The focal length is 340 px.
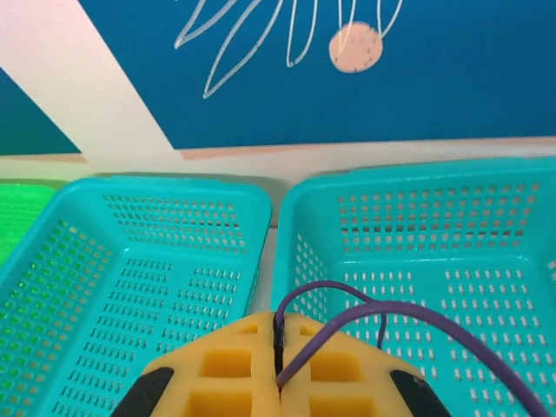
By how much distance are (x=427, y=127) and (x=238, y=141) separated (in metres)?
0.167

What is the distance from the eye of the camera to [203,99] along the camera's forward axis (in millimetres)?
293

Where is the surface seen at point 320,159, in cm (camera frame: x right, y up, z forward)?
(4.2, 4.7, 32.5)

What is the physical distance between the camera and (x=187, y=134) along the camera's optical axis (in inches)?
13.10

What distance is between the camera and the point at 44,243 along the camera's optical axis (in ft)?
1.184

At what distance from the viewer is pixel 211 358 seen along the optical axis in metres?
0.070

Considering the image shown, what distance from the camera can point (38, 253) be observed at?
355mm

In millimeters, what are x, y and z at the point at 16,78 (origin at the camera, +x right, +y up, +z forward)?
(-241, 121, 314)

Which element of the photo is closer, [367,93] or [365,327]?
[367,93]

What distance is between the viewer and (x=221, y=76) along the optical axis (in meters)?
0.270

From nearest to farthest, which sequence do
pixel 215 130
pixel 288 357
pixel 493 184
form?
1. pixel 288 357
2. pixel 493 184
3. pixel 215 130

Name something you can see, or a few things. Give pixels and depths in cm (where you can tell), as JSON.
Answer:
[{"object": "teal basket", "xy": [417, 186], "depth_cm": 29.1}, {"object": "purple cable", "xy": [410, 308]}]

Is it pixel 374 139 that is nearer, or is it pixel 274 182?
pixel 374 139

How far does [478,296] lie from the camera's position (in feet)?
1.035

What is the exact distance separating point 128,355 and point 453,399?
31.4cm

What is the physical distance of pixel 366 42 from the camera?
225 mm

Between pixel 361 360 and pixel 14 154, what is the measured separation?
505mm

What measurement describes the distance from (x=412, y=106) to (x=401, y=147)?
43mm
